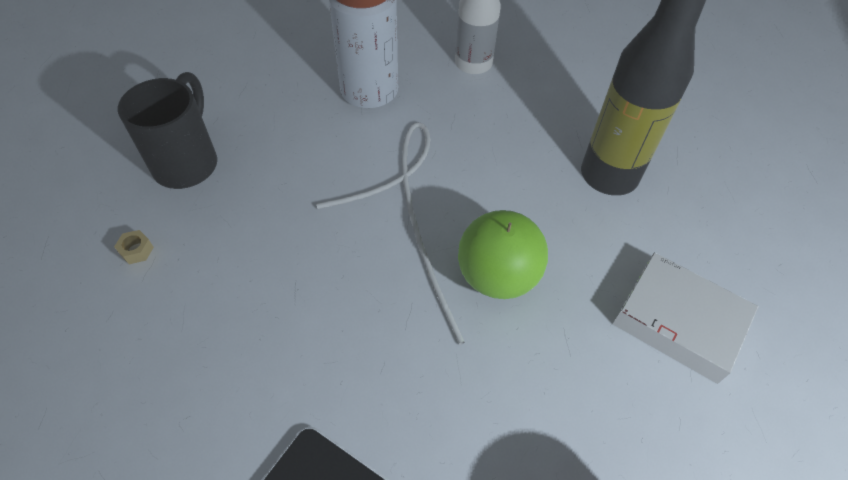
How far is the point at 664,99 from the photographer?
48.8 centimetres

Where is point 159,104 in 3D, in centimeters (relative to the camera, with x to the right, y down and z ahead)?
(-25.4, -13.0, 57.4)

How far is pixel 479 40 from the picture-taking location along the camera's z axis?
65.0cm

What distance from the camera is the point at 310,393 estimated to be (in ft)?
1.55

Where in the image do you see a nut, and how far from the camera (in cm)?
[131, 241], 54.4 cm

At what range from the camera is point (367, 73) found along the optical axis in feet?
1.99

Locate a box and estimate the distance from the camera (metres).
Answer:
[687,318], 0.489 metres

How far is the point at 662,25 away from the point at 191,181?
1.444ft

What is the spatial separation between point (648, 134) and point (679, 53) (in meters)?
0.08

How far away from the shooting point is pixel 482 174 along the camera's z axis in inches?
23.77

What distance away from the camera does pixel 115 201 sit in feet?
1.89

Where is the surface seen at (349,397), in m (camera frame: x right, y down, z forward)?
(-0.059, 0.124, 0.472)

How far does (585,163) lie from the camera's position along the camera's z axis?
0.59 meters

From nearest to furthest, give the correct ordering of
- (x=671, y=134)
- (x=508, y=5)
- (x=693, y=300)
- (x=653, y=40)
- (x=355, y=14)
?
(x=653, y=40), (x=693, y=300), (x=355, y=14), (x=671, y=134), (x=508, y=5)

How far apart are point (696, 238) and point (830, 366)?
0.15m

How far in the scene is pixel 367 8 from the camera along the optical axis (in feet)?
1.81

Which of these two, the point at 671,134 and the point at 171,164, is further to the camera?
the point at 671,134

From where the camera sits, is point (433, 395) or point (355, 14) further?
point (355, 14)

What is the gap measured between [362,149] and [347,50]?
98mm
